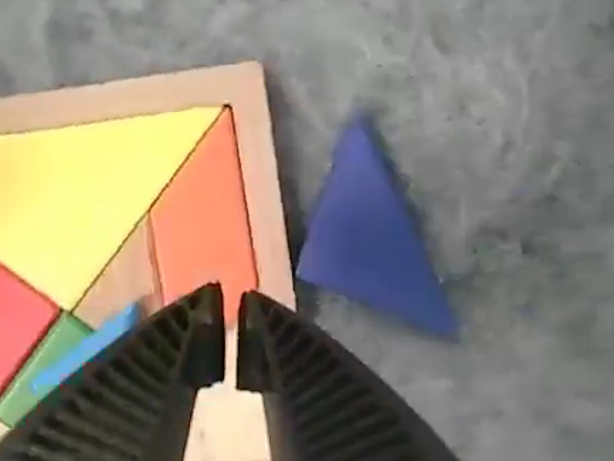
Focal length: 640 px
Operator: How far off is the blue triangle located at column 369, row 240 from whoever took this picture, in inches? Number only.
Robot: 6.8
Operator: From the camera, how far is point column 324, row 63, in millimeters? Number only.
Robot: 175
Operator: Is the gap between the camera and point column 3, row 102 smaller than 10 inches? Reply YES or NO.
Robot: YES.
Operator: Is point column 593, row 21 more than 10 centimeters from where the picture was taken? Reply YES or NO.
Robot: YES.
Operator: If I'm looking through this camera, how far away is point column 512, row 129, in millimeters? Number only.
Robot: 180
